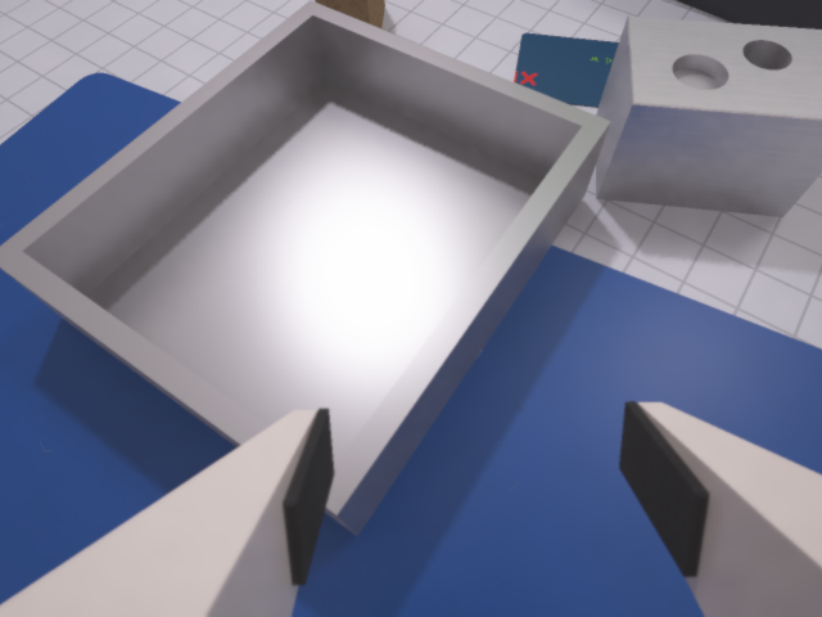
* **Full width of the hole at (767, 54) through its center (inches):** 0.7
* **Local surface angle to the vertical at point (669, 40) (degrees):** 90
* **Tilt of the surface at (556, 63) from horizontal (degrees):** 0
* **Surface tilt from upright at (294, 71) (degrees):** 0
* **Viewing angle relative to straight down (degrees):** 30
